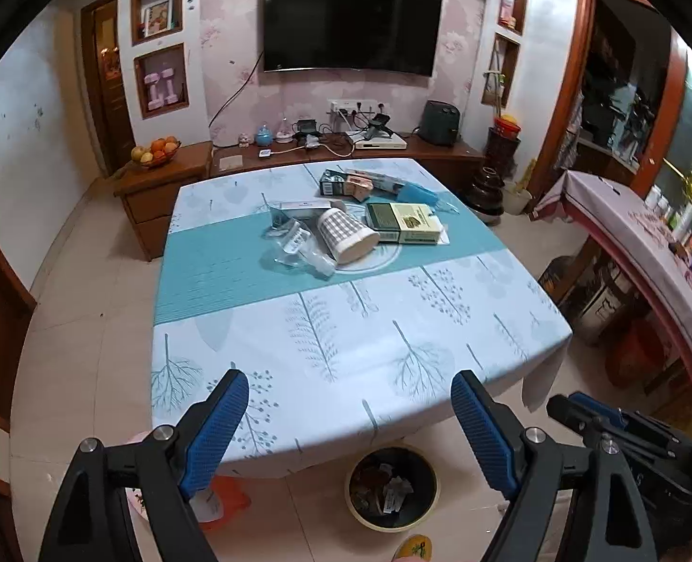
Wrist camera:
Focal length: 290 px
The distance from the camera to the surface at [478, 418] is 8.4 cm.
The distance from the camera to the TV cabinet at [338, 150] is 152.4 cm.
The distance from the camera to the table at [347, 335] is 38.1 cm.
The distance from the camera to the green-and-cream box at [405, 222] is 51.6 cm.
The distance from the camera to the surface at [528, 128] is 170.8 cm.
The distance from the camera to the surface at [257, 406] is 30.4 cm.
